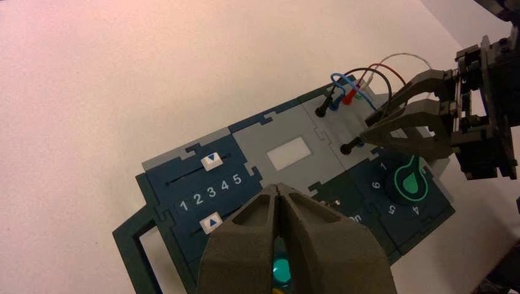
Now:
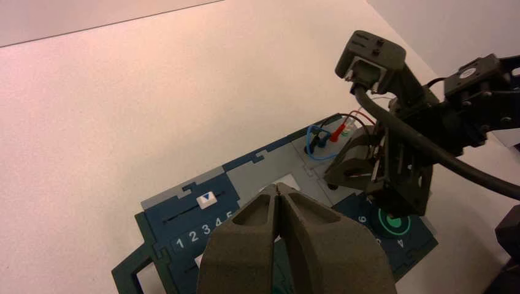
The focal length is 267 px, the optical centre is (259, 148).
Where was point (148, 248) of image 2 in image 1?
[150, 210]
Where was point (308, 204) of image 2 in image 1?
on the gripper
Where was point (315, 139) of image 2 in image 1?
[327, 101]
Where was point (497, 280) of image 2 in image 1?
[510, 252]
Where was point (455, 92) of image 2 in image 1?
moved
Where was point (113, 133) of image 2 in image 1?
[112, 94]
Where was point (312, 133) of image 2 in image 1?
[324, 95]
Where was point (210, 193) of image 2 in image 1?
[215, 154]
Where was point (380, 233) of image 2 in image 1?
[395, 199]
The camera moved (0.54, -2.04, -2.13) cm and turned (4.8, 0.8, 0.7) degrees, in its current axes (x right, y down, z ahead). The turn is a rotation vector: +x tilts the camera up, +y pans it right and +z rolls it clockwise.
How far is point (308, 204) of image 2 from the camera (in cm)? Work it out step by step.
In image 1: it moves with the camera, so can't triangulate
Depth by eye ~ 10.4 cm
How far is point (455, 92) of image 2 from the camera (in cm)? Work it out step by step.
In image 1: it moved, so can't triangulate
Depth by eye ~ 21.2 cm
